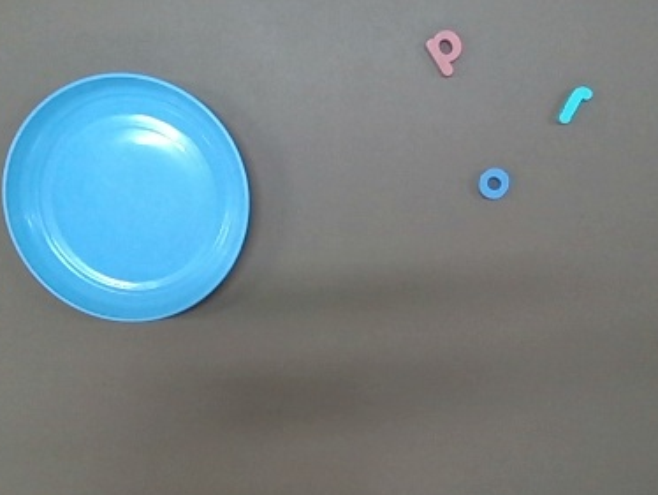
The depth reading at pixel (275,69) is 55 cm.
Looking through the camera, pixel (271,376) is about 59 cm away.
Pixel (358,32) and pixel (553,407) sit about 36 cm from each other.
